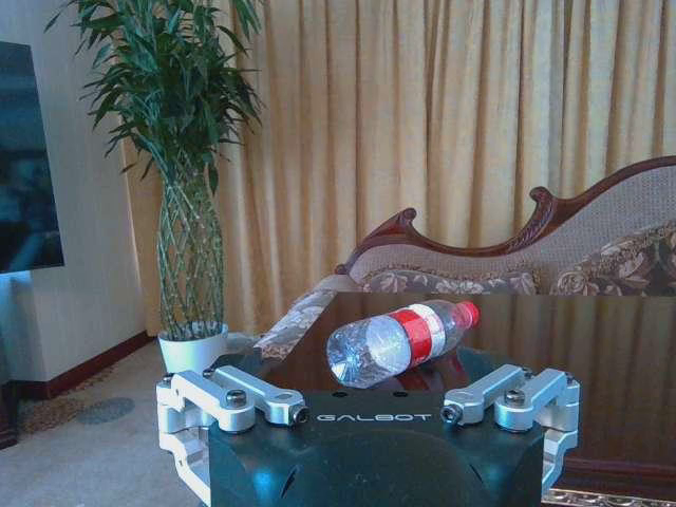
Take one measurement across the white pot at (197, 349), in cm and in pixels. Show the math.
Actual size ≈ 28.2 cm
Opposite edges: (162, 354), (225, 346)
Size in the image = √((225 − 162)² + (354 − 346)²) = 64 px
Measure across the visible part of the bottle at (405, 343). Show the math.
Actual size ≈ 5.7 cm
Opposite edges: (392, 312), (415, 364)
Size in the image = √((415 − 392)² + (364 − 312)²) = 57 px
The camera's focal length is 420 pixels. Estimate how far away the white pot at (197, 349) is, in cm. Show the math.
Distance = focal length × actual size / size in the image = 420 × 28.2 / 64 = 185.1 cm
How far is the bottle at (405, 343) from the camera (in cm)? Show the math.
Distance = focal length × actual size / size in the image = 420 × 5.7 / 57 = 42.0 cm
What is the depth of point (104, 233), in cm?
245.8
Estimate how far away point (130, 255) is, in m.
2.674
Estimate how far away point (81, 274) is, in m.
2.294
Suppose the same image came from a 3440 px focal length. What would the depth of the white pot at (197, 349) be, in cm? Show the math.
Distance = focal length × actual size / size in the image = 3440 × 28.2 / 64 = 1515.8 cm
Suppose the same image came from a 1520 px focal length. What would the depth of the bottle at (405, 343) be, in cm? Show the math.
Distance = focal length × actual size / size in the image = 1520 × 5.7 / 57 = 152.0 cm
